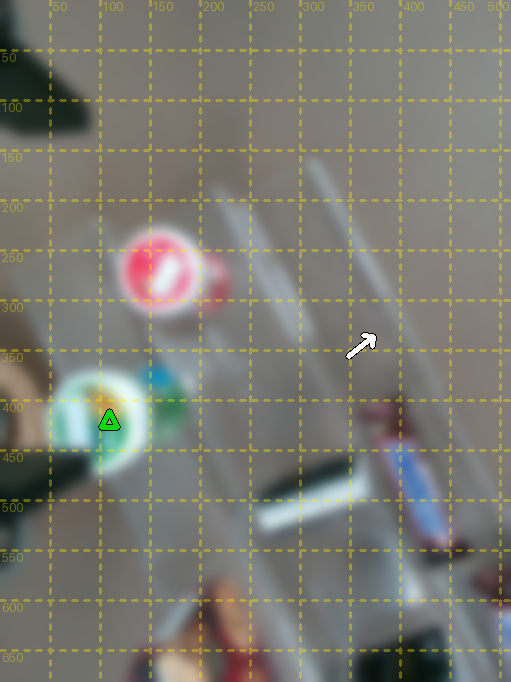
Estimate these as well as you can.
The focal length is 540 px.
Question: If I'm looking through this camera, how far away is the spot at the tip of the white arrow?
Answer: The estimated depth of the spot at the tip of the white arrow from the camera is 0.485 meters.

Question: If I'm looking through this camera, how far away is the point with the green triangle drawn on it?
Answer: The point with the green triangle drawn on it has a depth from the camera of 0.288 meters.

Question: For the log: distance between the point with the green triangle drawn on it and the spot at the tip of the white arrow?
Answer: Taking depth into account, the point with the green triangle drawn on it and the spot at the tip of the white arrow are 0.275 meters apart.

